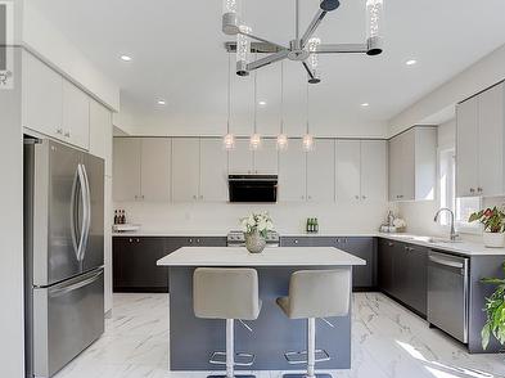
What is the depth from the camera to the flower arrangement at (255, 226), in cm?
296.7
